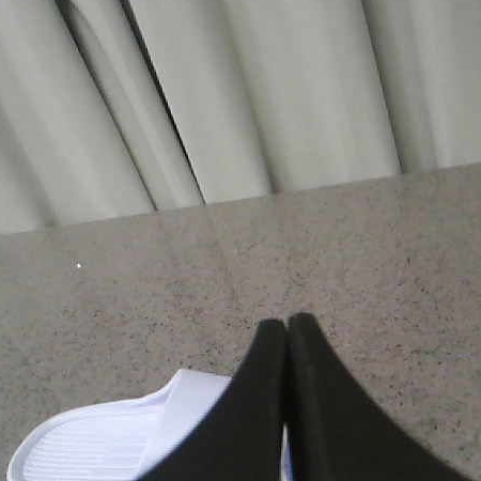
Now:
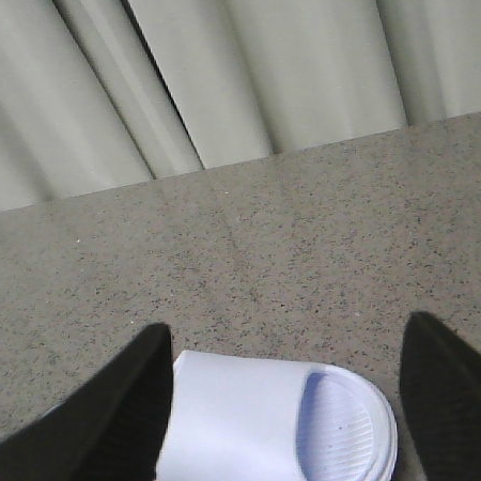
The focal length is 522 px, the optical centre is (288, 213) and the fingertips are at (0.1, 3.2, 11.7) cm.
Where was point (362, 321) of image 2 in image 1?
[351, 351]
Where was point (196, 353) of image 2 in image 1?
[191, 371]
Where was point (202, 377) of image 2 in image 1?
[197, 393]
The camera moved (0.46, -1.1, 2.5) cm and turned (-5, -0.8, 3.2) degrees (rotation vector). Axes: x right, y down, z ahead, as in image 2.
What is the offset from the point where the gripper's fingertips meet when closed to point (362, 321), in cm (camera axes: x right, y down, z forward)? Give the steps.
In image 1: (351, 351)
Lens distortion: small
Without the rotation = (351, 351) rotated by (5, 0.8, -3.2) degrees = (363, 300)
Shift in y = 300 − 321 = -21 px
Pixels from centre = 300 − 213 = 87 px
Depth = (focal length × move down − pixels from centre × move ahead) ÷ shift = (522 × (-1.1) − 87 × 2.5) ÷ (-21) = (-574.2 − 217.5) ÷ (-21) = -791.7 ÷ (-21) = 37.7 cm
Right of the camera = (x − centre x) × depth ÷ focal length = (362 − 288) × 37.7 ÷ 522 = 5.3 cm
Down from the camera = (y − centre y) × depth ÷ focal length = (321 − 213) × 37.7 ÷ 522 = 7.8 cm
Offset = (right, down, depth) − fingertips = (5.3, 7.8, 37.7) − (0.1, 3.2, 11.7) = (5.2, 4.6, 26.0) cm
If I closed now, would that point be between the fingertips? no
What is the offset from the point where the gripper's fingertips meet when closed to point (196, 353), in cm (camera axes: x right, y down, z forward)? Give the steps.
In image 1: (191, 371)
Lens distortion: small
Without the rotation = (191, 371) rotated by (5, 0.8, -3.2) degrees = (208, 327)
Shift in y = 327 − 353 = -26 px
Pixels from centre = 327 − 213 = 114 px
Depth = (focal length × move down − pixels from centre × move ahead) ÷ shift = (522 × (-1.1) − 114 × 2.5) ÷ (-26) = (-574.2 − 285) ÷ (-26) = -859.2 ÷ (-26) = 33.0 cm
Right of the camera = (x − centre x) × depth ÷ focal length = (196 − 288) × 33.0 ÷ 522 = -5.8 cm
Down from the camera = (y − centre y) × depth ÷ focal length = (353 − 213) × 33.0 ÷ 522 = 8.9 cm
Offset = (right, down, depth) − fingertips = (-5.8, 8.9, 33.0) − (0.1, 3.2, 11.7) = (-5.9, 5.7, 21.3) cm
If I closed now, would that point be between the fingertips? no
